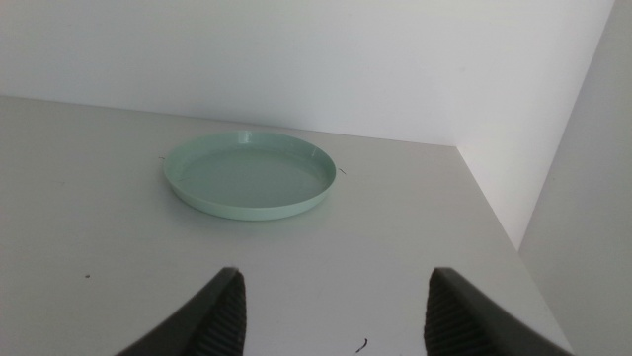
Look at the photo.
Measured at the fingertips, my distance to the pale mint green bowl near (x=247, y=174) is 39.3 centimeters.
